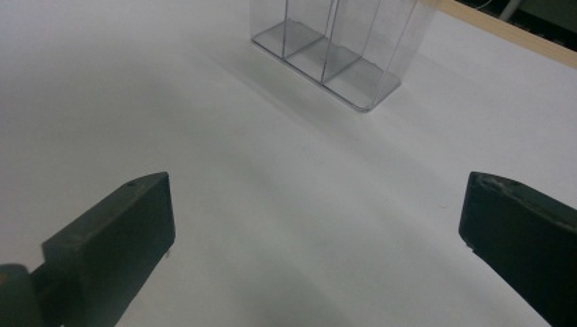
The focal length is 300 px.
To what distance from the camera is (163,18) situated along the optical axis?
0.913ft

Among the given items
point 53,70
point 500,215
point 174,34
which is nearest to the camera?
point 500,215

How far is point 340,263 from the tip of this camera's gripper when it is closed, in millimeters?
64

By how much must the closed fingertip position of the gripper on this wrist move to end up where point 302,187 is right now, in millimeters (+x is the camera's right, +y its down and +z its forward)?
(0, 8, 67)

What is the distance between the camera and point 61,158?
177 millimetres

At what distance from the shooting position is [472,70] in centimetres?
27.0

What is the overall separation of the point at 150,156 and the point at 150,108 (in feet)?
0.143

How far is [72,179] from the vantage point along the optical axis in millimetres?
170

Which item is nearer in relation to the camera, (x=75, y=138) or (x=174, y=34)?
(x=75, y=138)

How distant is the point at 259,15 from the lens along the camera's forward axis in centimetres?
24.8

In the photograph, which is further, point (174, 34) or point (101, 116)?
point (174, 34)

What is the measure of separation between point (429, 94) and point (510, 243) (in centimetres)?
19.6

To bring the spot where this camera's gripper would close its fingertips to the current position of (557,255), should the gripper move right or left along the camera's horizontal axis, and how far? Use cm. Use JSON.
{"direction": "right", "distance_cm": 4.9}

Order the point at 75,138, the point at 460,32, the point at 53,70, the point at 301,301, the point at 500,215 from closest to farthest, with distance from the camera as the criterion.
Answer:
the point at 500,215, the point at 301,301, the point at 75,138, the point at 53,70, the point at 460,32

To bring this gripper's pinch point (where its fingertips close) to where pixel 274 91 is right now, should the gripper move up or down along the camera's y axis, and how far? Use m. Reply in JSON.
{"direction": "up", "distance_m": 0.061}

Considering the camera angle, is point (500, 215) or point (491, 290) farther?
point (491, 290)

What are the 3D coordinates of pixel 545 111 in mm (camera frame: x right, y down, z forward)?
(212, -43, 242)

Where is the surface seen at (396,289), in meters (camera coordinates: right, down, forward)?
(0.055, 0.064, 0.148)

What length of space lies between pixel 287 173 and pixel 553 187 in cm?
17.7

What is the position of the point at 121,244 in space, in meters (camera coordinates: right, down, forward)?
(-0.037, 0.018, 0.065)

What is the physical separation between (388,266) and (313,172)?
0.069 metres

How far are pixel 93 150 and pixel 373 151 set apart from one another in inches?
7.09

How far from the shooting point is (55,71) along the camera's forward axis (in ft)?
0.730

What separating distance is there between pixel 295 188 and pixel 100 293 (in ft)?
0.418

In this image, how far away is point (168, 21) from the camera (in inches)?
10.85

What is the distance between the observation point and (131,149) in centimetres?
18.6

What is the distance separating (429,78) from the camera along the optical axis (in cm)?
25.7
